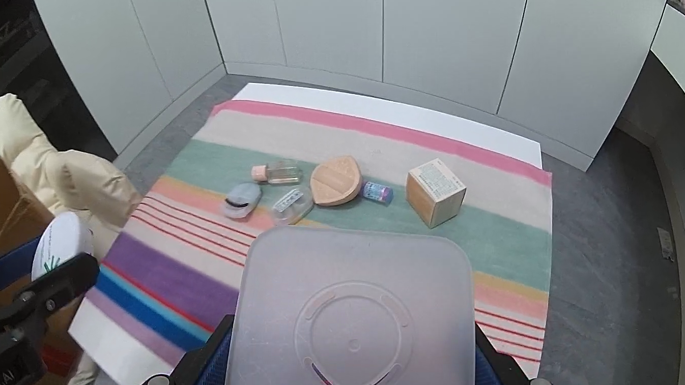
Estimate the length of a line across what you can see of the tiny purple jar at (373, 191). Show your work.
Real size ≈ 3.8 cm
Endpoints: (361, 188), (393, 197)
Apparent size = √((393 - 361)² + (197 - 188)²) = 33 px
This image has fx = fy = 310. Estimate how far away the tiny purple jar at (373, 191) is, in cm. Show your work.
Distance from the camera = focal length · real size / apparent size = 310 · 3.8 / 33 = 35.7 cm
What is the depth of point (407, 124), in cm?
44.3
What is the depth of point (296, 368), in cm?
9.0
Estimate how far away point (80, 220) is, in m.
0.126
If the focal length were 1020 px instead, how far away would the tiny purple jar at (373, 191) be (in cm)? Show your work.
Distance from the camera = focal length · real size / apparent size = 1020 · 3.8 / 33 = 117.5 cm
